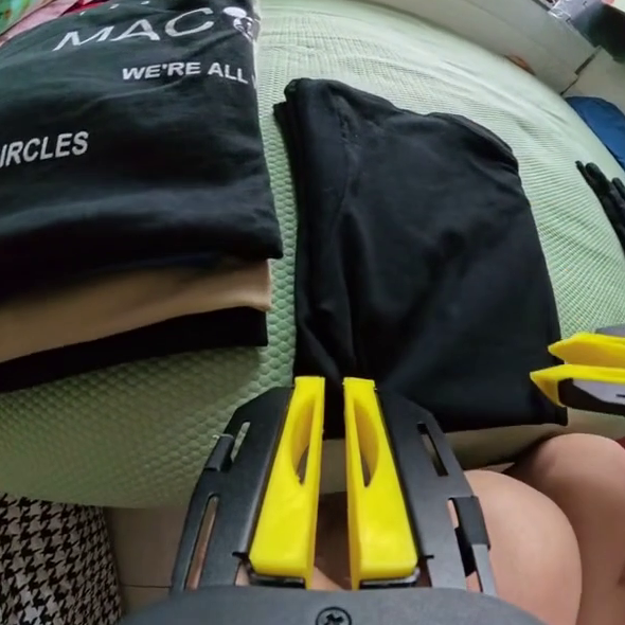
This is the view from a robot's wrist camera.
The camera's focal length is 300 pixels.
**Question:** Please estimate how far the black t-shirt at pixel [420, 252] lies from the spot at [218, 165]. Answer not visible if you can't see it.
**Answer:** approximately 181 mm

